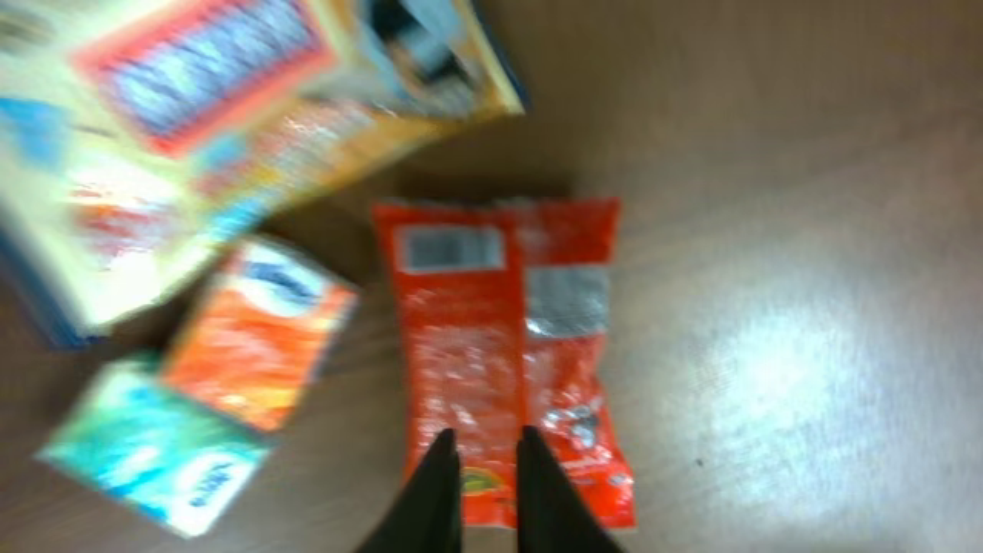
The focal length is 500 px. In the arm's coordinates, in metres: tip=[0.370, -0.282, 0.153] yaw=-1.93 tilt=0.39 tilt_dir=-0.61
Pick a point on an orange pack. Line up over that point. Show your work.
Orange pack: at (271, 315)
Spot straight below the gripper: (461, 331)
Gap right in the picture ≈ -0.083 m
Gap up in the picture ≈ 0.006 m
Picture right, in the arm's axes = (cos(yaw), sin(yaw)) = (cos(-1.93), sin(-1.93)) = (-0.352, -0.936)
Picture up, in the arm's axes = (-sin(yaw), cos(yaw)) = (0.936, -0.352)
Move = gap right × picture right + gap up × picture up = -0.083 × (-0.352, -0.936) + 0.006 × (0.936, -0.352) = (0.035, 0.076) m
Goal = tip + move = (0.370, -0.282) + (0.035, 0.076) = (0.405, -0.206) m
Distance to move = √(0.035² + 0.076²) = 0.084 m
Lined up to begin with (within 0.02 m)? 0.084 ≥ 0.02, so no
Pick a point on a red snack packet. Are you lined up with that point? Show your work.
Red snack packet: at (499, 269)
Spot straight below the gripper: (461, 331)
Gap right in the picture ≈ 0.015 m
Gap up in the picture ≈ 0.027 m
Picture right, in the arm's axes = (cos(yaw), sin(yaw)) = (cos(-1.93), sin(-1.93)) = (-0.352, -0.936)
Picture up, in the arm's axes = (-sin(yaw), cos(yaw)) = (0.936, -0.352)
Move = gap right × picture right + gap up × picture up = 0.015 × (-0.352, -0.936) + 0.027 × (0.936, -0.352) = (0.020, -0.024) m
Goal = tip + move = (0.370, -0.282) + (0.020, -0.024) = (0.390, -0.306) m
Distance to move = √(0.020² + (-0.024)²) = 0.031 m
Lined up (within 0.02 m)? 0.031 ≥ 0.02, so no
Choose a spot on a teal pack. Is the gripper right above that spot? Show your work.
Teal pack: at (169, 458)
Spot straight below the gripper: (461, 331)
Gap right in the picture ≈ -0.127 m
Gap up in the picture ≈ -0.056 m
Picture right, in the arm's axes = (cos(yaw), sin(yaw)) = (cos(-1.93), sin(-1.93)) = (-0.352, -0.936)
Picture up, in the arm's axes = (-sin(yaw), cos(yaw)) = (0.936, -0.352)
Move = gap right × picture right + gap up × picture up = -0.127 × (-0.352, -0.936) + (-0.056) × (0.936, -0.352) = (-0.008, 0.139) m
Goal = tip + move = (0.370, -0.282) + (-0.008, 0.139) = (0.362, -0.143) m
Distance to move = √((-0.008)² + 0.139²) = 0.139 m
Lined up (within 0.02 m)? 0.139 ≥ 0.02, so no
